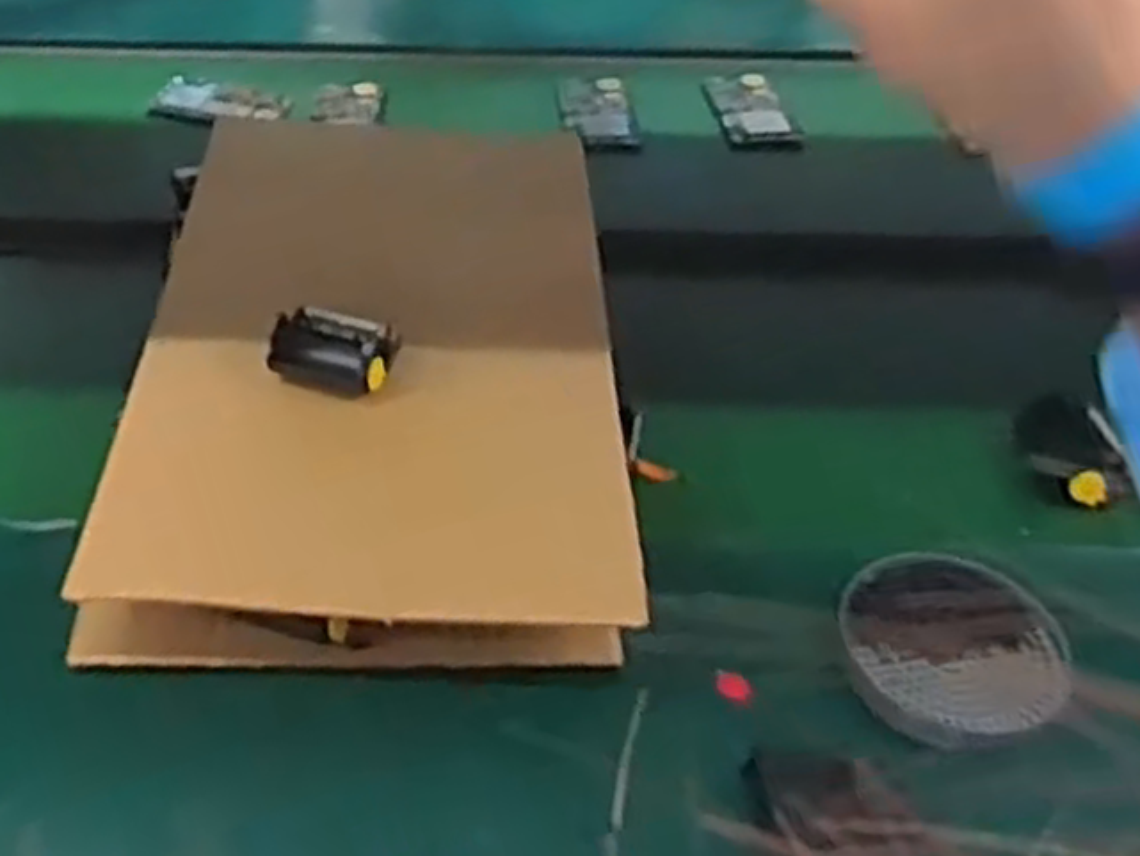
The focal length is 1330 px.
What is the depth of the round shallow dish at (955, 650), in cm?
70.5
